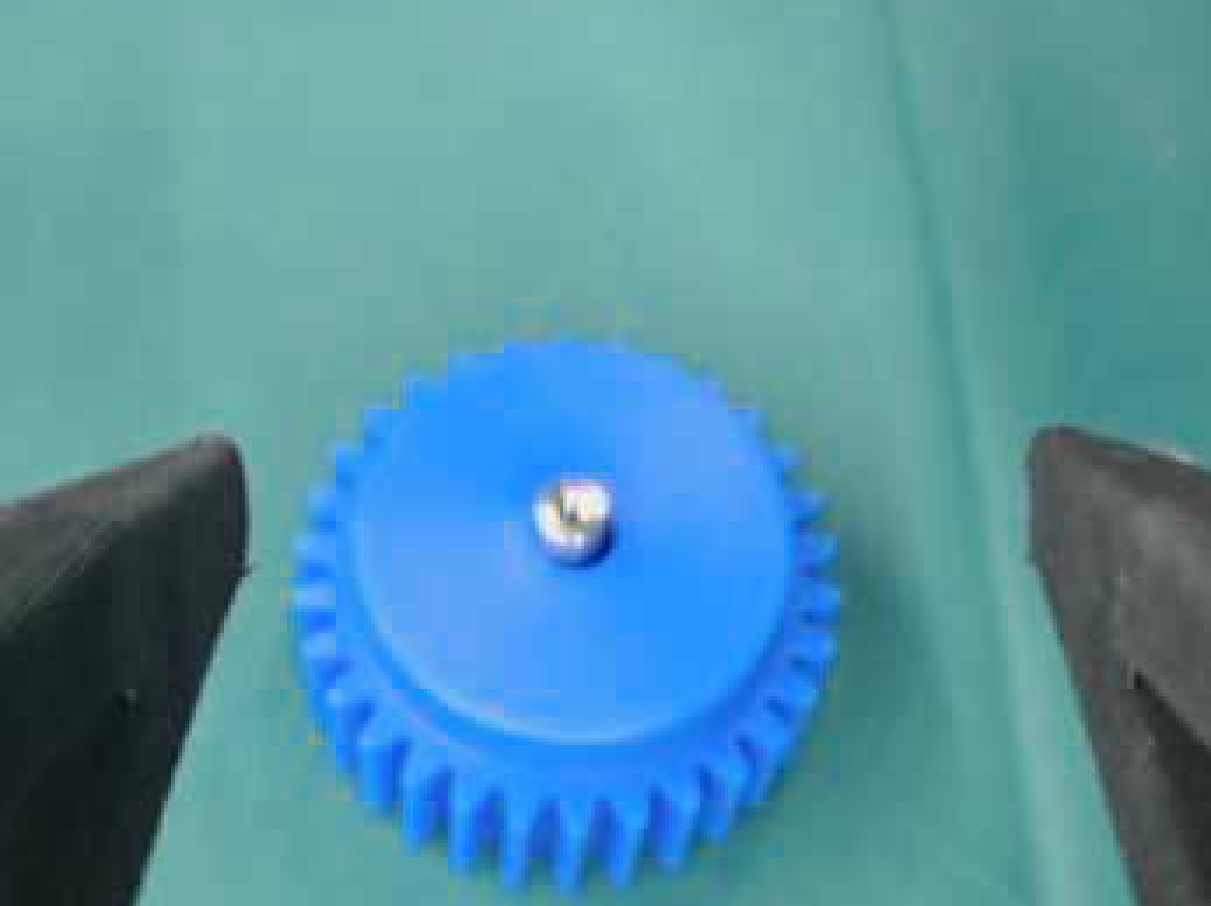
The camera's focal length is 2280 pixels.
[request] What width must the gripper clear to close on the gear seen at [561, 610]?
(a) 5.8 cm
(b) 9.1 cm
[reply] b
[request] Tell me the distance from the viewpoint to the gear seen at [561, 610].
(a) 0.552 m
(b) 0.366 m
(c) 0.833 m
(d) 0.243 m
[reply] b
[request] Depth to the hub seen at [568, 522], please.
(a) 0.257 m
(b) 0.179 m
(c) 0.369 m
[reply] c
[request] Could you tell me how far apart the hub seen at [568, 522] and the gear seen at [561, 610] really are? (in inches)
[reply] 0.6 in
